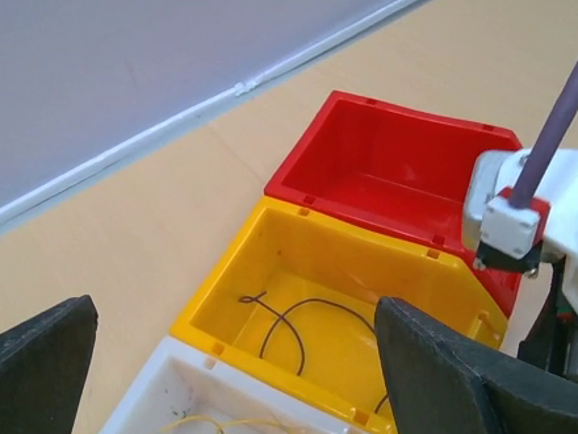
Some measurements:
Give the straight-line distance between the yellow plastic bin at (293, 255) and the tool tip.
The Euclidean distance from the gripper fingertips to the yellow plastic bin at (293, 255) is 24 centimeters.
